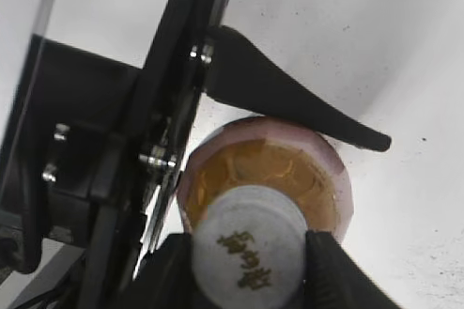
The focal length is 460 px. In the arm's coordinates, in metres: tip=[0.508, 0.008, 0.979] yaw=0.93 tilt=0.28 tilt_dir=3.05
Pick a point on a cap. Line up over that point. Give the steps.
Cap: pixel (248, 260)
Going straight down, the gripper lands at: (250, 269)
Error right in the picture ≈ 0.002 m
Error up in the picture ≈ 0.008 m
Picture right, in the arm's axes = (cos(yaw), sin(yaw)) = (cos(0.93), sin(0.93)) = (0.598, 0.802)
Picture up, in the arm's axes = (-sin(yaw), cos(yaw)) = (-0.802, 0.598)
Move = error right * picture right + error up * picture up = 0.002 * (0.598, 0.802) + 0.008 * (-0.802, 0.598) = (-0.005, 0.006) m
New position = tip + move = (0.508, 0.008) + (-0.005, 0.006) = (0.503, 0.014) m
Distance to move = sqrt((-0.005)^2 + 0.006^2) = 0.008 m
Lined up already (within 0.02 m)? 0.008 < 0.02, so yes
